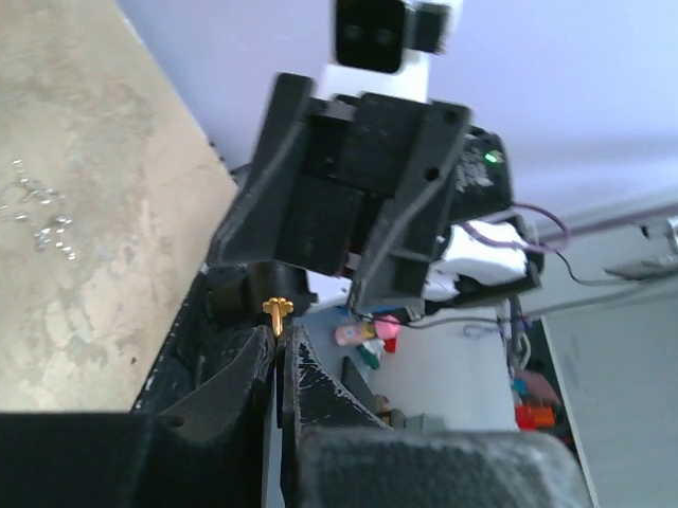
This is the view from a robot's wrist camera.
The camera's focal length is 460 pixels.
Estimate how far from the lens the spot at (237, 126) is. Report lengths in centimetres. ~74.5 cm.
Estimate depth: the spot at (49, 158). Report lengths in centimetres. ~43.4 cm.
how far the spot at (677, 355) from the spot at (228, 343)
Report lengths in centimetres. ~289.9 cm.
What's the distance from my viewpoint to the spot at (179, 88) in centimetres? ~71.1 cm.
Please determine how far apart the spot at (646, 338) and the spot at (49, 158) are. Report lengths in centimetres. ~317.2 cm.
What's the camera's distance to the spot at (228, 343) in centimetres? ~60.7 cm.
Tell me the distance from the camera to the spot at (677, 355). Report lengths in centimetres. ~263.3 cm.
